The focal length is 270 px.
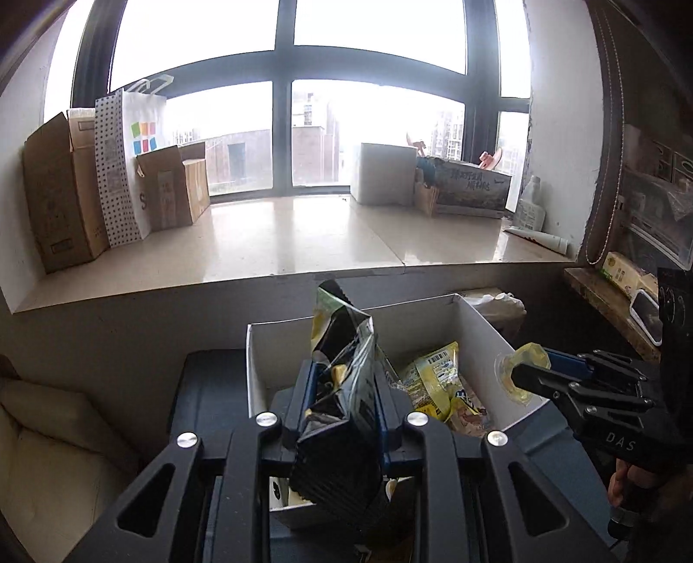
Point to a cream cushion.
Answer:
(48, 433)

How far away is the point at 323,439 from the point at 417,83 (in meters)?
1.039

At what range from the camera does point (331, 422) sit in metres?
0.075

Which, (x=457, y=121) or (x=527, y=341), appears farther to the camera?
(x=457, y=121)

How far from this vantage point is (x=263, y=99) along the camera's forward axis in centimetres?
64.5

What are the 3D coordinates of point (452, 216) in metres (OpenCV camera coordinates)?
(0.315, -0.238, 0.688)

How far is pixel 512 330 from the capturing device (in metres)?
0.415

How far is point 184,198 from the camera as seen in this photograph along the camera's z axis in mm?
540

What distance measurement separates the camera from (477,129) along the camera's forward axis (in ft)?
2.543

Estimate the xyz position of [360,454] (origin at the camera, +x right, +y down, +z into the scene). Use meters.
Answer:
(0.006, 0.050, 0.076)

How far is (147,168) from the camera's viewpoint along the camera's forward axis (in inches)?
18.17

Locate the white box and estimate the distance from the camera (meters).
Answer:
[482, 324], 0.314 meters

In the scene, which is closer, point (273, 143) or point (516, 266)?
point (516, 266)

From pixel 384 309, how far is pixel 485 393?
18.4 cm

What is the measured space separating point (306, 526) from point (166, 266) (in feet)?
1.444

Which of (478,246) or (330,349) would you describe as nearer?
(330,349)

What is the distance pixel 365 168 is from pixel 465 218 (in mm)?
317

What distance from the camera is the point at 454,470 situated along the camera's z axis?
53 mm

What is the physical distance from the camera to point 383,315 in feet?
1.109
